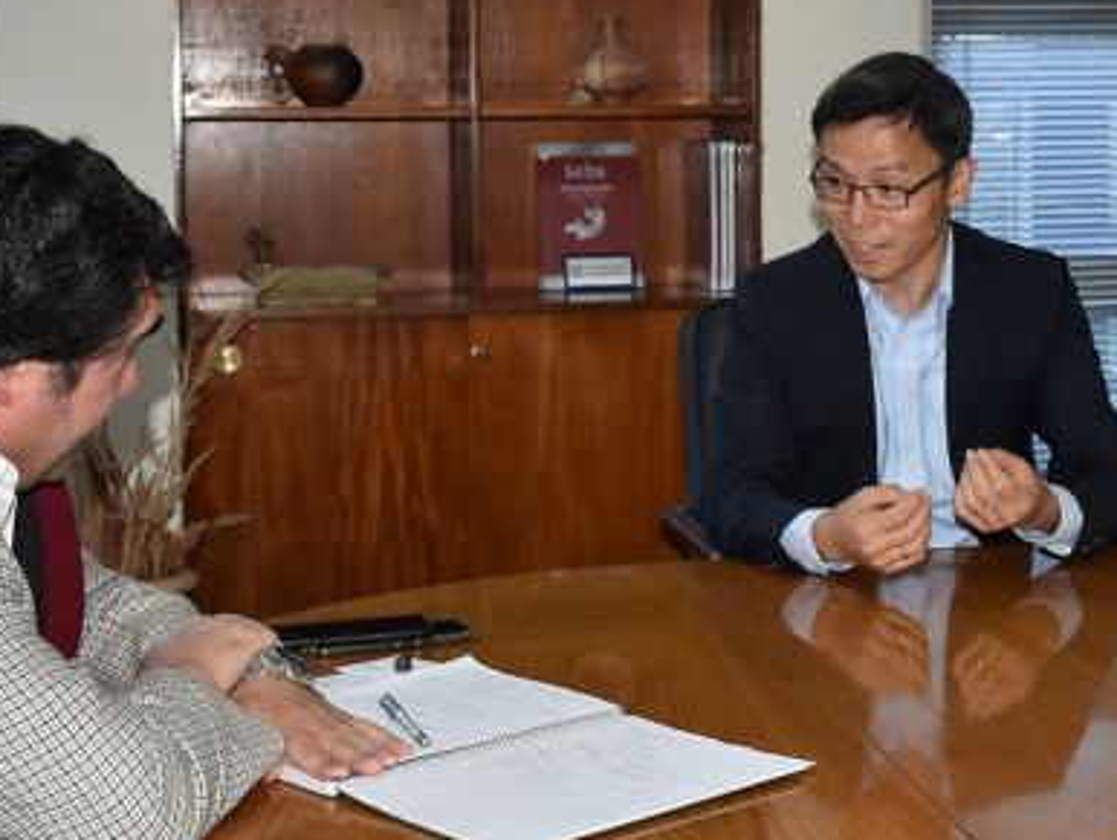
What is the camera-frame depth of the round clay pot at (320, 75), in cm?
466.4
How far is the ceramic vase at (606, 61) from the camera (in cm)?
483.6
